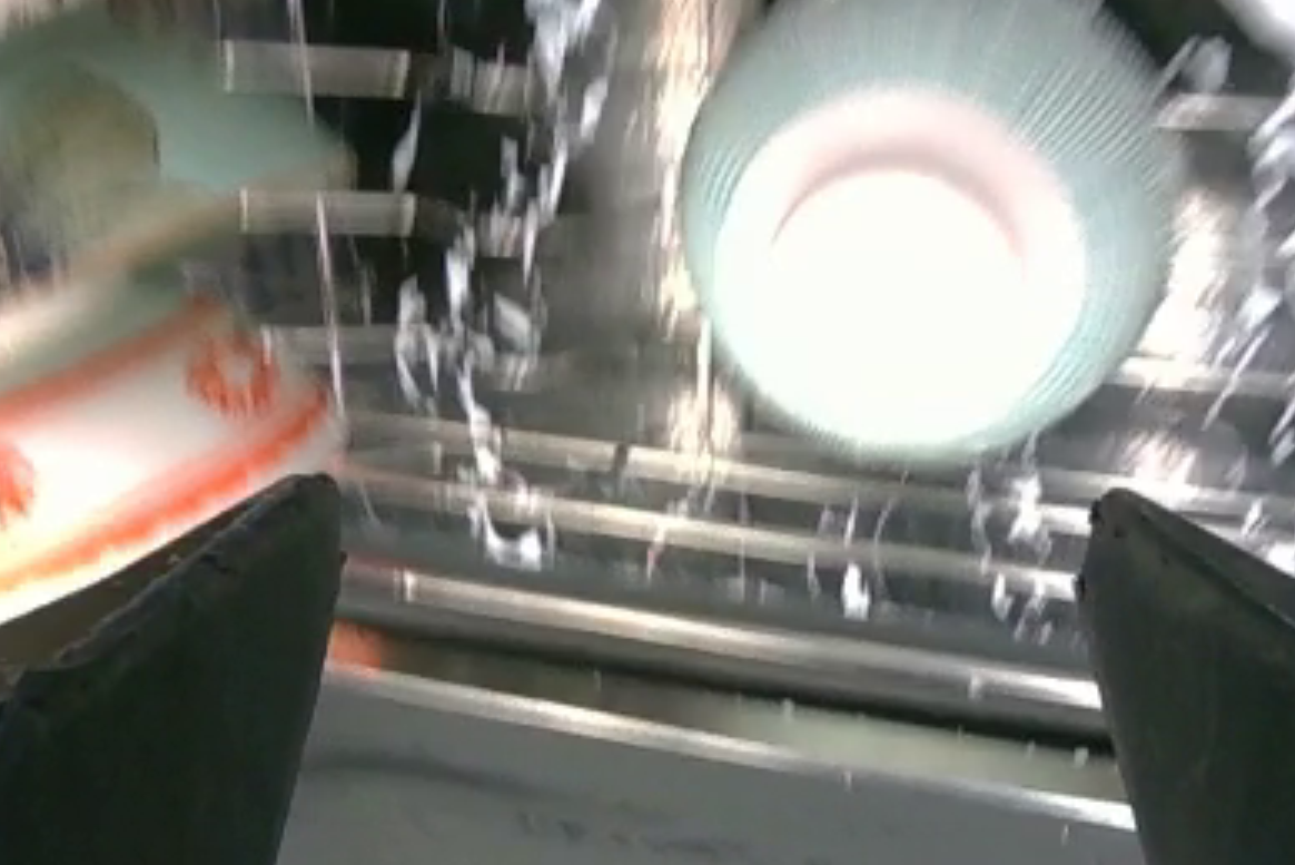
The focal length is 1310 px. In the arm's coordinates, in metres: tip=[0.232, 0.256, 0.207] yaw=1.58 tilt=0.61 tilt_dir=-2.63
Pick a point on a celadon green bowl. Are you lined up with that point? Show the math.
Celadon green bowl: at (936, 178)
Going straight down, the gripper lands at: (889, 273)
Offset right in the image ≈ 0.008 m
Offset up in the image ≈ 0.017 m
Image right, in the arm's axes = (cos(yaw), sin(yaw)) = (cos(1.58), sin(1.58)) = (-0.009, 1.000)
Image up, in the arm's axes = (-sin(yaw), cos(yaw)) = (-1.000, -0.009)
Move = offset right × image right + offset up × image up = 0.008 × (-0.009, 1.000) + 0.017 × (-1.000, -0.009) = (-0.017, 0.008) m
Target = tip + move = (0.232, 0.256) + (-0.017, 0.008) = (0.215, 0.264) m
Length of the move = √((-0.017)² + 0.008²) = 0.019 m
Lined up (within 0.02 m)? 0.019 < 0.02, so yes
